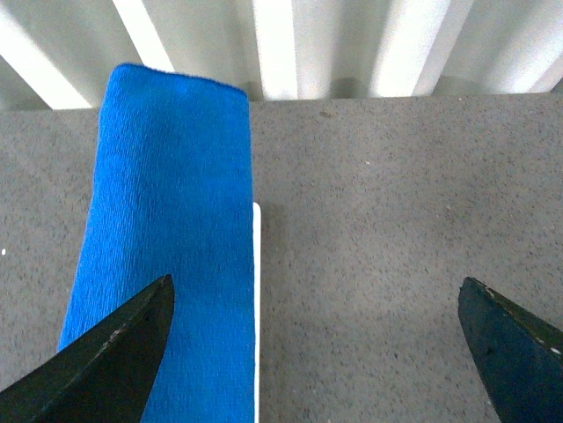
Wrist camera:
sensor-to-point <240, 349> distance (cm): 21.0
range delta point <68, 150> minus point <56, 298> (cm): 9.0
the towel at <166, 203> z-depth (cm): 22.3
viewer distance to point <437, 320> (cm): 33.0
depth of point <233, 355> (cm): 20.6
